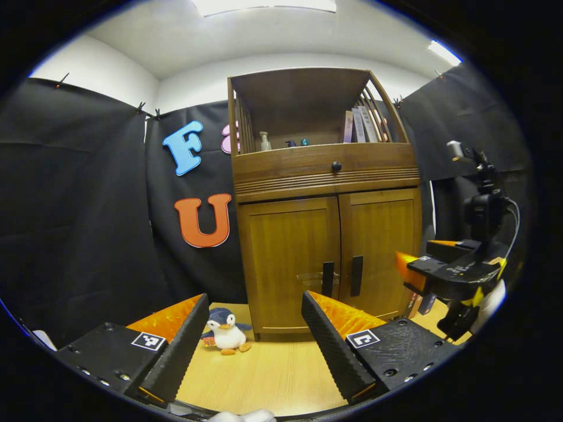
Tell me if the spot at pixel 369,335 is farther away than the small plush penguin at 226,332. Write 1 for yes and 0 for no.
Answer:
0
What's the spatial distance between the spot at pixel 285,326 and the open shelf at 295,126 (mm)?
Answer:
~940 mm
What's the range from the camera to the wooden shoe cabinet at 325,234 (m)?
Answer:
~0.479 m
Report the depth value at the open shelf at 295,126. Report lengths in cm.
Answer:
~80.9 cm
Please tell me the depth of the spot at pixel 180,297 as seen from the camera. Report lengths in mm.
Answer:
~873 mm
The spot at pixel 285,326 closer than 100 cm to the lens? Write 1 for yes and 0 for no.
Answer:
1
